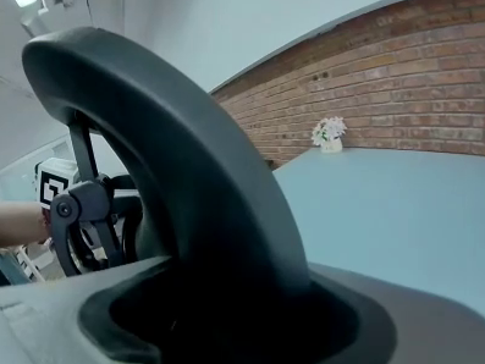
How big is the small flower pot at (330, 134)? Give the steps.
Physical size: about 19.9 cm
Opposite edges: (329, 117), (329, 152)
Size in the image = 152 - 117 = 35 px
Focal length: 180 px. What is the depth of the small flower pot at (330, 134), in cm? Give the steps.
Depth = focal length * physical size / size in the image = 180 * 19.9 / 35 = 102.3 cm
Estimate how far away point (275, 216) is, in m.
0.079
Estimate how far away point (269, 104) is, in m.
1.450
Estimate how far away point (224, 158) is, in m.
0.077
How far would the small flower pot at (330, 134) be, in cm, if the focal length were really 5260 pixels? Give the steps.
Depth = focal length * physical size / size in the image = 5260 * 19.9 / 35 = 2990.7 cm
